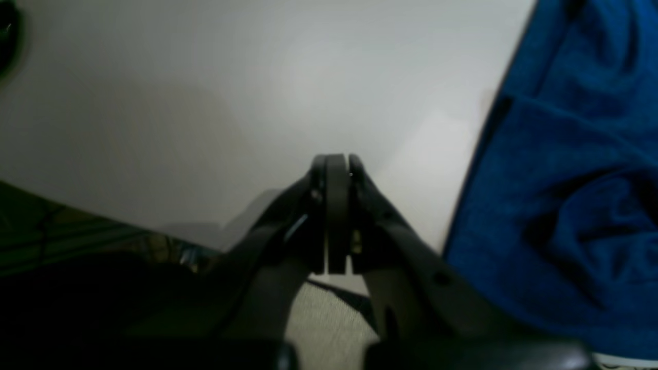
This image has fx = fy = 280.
Input: Quick one: depth of the spot at 578,203 in cm?
Output: 16.1
Input: So how far away from us is the spot at 131,207 in this picture in cm?
Output: 19.2
Input: What depth does the camera see the spot at 190,311 at in cm?
Output: 5.4
Input: does the camera sit more than 9 cm from the spot at 638,78
Reply YES or NO.
Output: YES
Input: What's the depth to the spot at 441,99 in cm?
Output: 17.5
